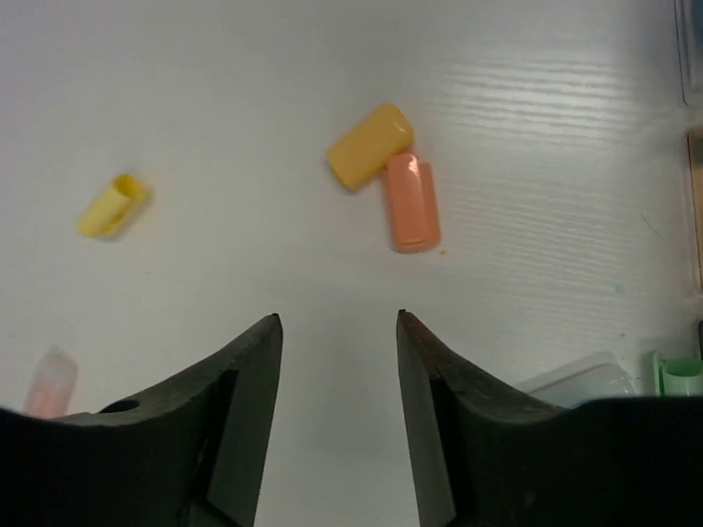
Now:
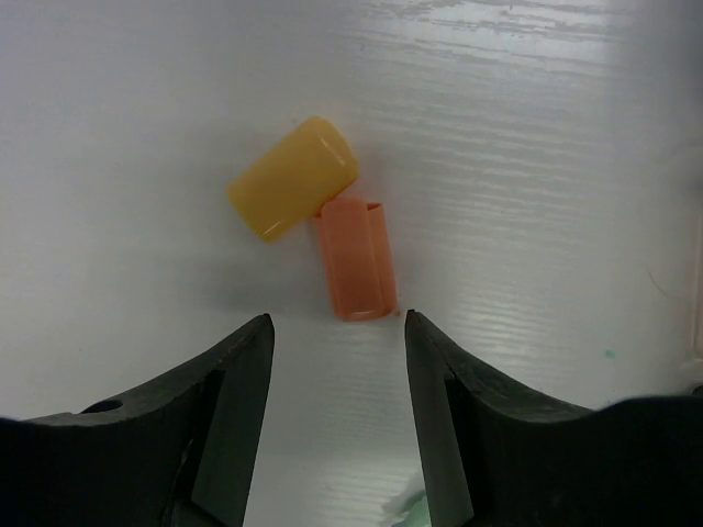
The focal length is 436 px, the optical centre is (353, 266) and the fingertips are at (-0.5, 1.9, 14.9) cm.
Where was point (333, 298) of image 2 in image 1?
[392, 230]
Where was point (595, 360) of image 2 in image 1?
[607, 294]
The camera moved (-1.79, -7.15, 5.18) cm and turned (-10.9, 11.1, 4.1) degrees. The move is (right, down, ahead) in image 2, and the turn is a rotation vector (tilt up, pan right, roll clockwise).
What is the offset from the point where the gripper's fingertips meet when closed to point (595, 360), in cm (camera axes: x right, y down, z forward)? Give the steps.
In image 1: (607, 294)
Lens distortion: small
Corrected for the turn = (607, 294) rotated by (10.9, -11.1, -4.1) degrees = (504, 198)
Shift in y = 198 - 360 = -162 px
Pixels from centre = 198 - 266 = -68 px
Depth = (focal length * move down - pixels from centre * move ahead) / shift = (436 * (-7.15) - (-68) * 5.18) / (-162) = (-3117.4 - (-352.24)) / (-162) = -2765.16 / (-162) = 17.1 cm
Right of the camera = (x - centre x) * depth / focal length = (595 - 353) * 17.1 / 436 = 9.5 cm
Down from the camera = (y - centre y) * depth / focal length = (360 - 266) * 17.1 / 436 = 3.7 cm
From the fingertips = (right, down, depth) - fingertips = (9.5, 3.7, 17.1) - (-0.5, 1.9, 14.9) = (10.0, 1.8, 2.2) cm
Would the fingertips close on that exact spot? no
